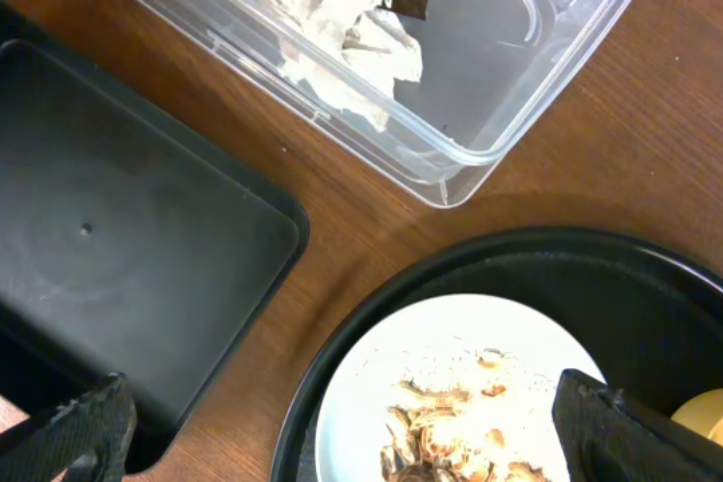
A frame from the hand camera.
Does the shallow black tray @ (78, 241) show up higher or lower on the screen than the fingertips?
Higher
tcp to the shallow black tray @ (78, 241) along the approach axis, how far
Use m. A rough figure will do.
Approx. 0.19m
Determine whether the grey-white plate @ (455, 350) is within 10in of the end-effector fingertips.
Yep
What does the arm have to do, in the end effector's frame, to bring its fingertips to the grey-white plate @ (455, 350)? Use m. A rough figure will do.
Right by 0.07m; down by 0.11m; forward by 0.15m
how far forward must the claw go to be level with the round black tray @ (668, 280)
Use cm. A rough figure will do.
Approx. 17cm
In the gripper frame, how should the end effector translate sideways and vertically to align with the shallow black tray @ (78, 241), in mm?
Left by 180mm; down by 54mm
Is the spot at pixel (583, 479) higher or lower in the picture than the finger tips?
Lower
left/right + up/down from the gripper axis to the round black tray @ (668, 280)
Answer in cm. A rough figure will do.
Right by 21cm; down by 8cm
